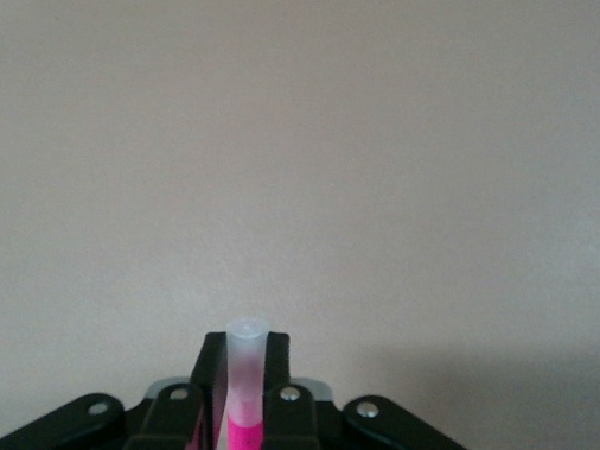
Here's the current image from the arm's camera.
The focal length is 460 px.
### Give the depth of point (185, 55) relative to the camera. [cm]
37.3 cm

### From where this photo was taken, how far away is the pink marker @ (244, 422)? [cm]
16.6 cm

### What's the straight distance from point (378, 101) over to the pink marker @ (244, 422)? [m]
0.243 m

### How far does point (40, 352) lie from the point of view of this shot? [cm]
33.8 cm

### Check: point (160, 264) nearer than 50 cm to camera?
yes

